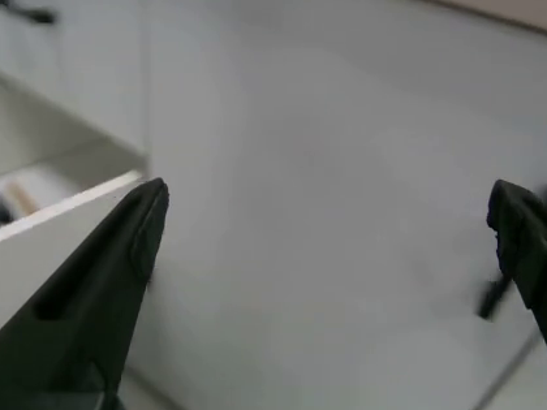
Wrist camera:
1. Tell me the distance from the viewpoint to the drawer at pixel (17,229). (Unit: inches) Leave out the unit.
16.0
2. Which of the spot at pixel (54,333) and the spot at pixel (301,375) is at the front, depth-wise?
spot at pixel (54,333)
3. Which one is more in the foreground, the spot at pixel (399,190) or the spot at pixel (546,39)?
spot at pixel (546,39)
4. Which one is closer up, the spot at pixel (499,133) or the spot at pixel (166,380)?
spot at pixel (499,133)
